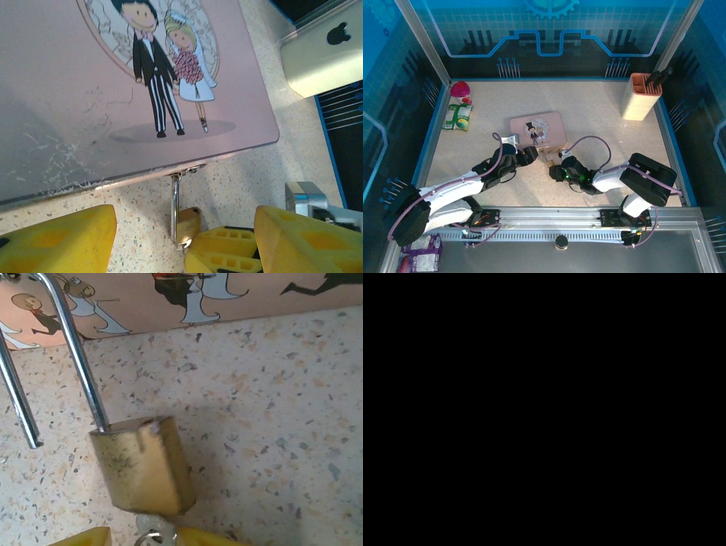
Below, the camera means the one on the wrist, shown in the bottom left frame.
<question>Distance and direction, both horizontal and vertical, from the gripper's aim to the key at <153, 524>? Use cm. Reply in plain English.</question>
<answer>Aiming the tool tip at the key at <153, 524> without moving forward requires 0.3 cm right and 0.2 cm up.</answer>
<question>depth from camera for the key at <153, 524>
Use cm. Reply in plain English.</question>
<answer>The distance from the camera to the key at <153, 524> is 9.7 cm.</answer>
